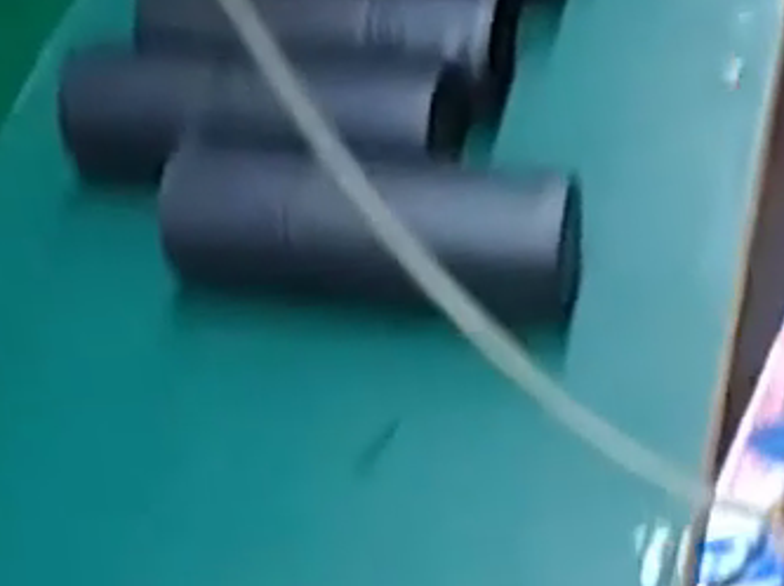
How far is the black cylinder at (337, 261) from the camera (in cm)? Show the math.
Edge pixels: (158, 221), (582, 256)
True size ≈ 17.0 cm
Apparent size = √((582 - 158)² + (256 - 221)²) = 425 px
Focal length ≈ 1520 px
Depth = focal length · true size / apparent size = 1520 · 17.0 / 425 = 60.8 cm
